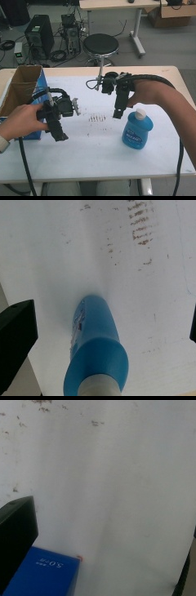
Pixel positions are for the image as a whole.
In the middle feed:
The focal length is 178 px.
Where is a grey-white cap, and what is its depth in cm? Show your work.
Location: (97, 385)
Edges: (80, 384), (117, 384)
Apparent span = 117 - 80 = 37 px
Actual span: about 2.6 cm
Distance = focal length * actual span / apparent span = 178 * 2.6 / 37 = 12.5 cm
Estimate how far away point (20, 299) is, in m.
0.29
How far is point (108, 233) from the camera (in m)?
0.28
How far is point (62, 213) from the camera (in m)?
0.27
